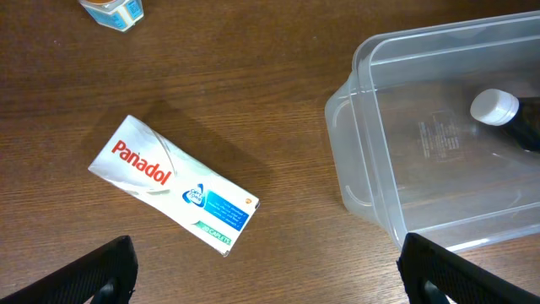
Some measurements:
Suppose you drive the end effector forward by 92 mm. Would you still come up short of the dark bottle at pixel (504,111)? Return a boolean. True
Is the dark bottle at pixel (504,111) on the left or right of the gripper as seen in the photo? Right
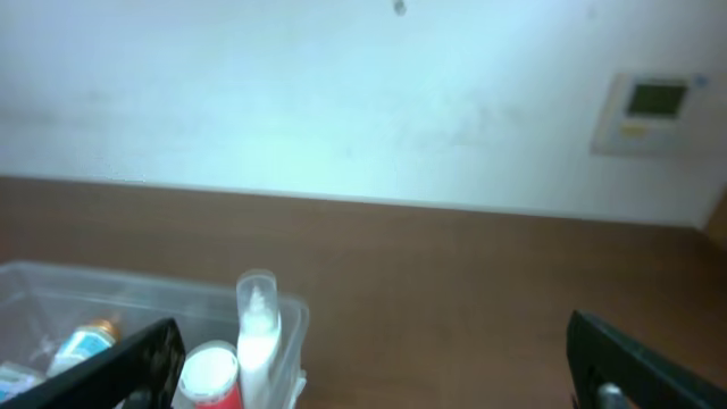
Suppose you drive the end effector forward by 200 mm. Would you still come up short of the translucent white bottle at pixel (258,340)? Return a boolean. False
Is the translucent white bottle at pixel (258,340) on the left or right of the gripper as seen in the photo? Left
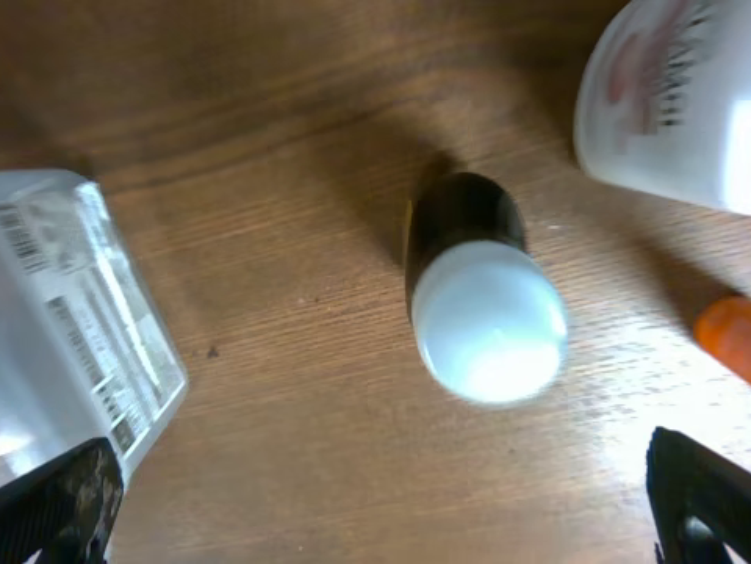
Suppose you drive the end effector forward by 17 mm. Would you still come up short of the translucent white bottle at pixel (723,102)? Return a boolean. True
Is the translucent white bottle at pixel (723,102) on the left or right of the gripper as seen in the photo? Right
